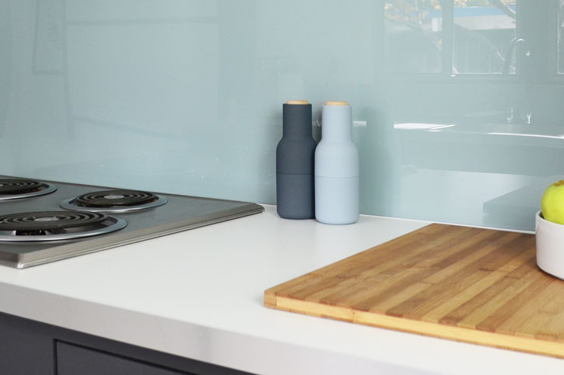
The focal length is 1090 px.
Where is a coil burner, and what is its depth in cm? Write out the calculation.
Position in the image: (114, 201)
Endpoints: (61, 203), (166, 199)
Apparent size = sqrt((166 - 61)^2 + (203 - 199)^2) = 105 px
Physical size ≈ 18.9 cm
Depth = focal length * physical size / apparent size = 1090 * 18.9 / 105 = 196.2 cm
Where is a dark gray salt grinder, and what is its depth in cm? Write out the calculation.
Position in the image: (296, 164)
Endpoints: (294, 219), (297, 104)
Apparent size = sqrt((297 - 294)^2 + (219 - 104)^2) = 115 px
Physical size ≈ 19.8 cm
Depth = focal length * physical size / apparent size = 1090 * 19.8 / 115 = 187.7 cm
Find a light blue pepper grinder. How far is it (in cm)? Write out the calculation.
Position in the image: (336, 166)
Endpoints: (336, 101), (338, 223)
Apparent size = sqrt((338 - 336)^2 + (223 - 101)^2) = 122 px
Physical size ≈ 20.5 cm
Depth = focal length * physical size / apparent size = 1090 * 20.5 / 122 = 183.2 cm
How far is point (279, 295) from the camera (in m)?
1.39
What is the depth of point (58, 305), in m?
1.45
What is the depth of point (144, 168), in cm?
218.0
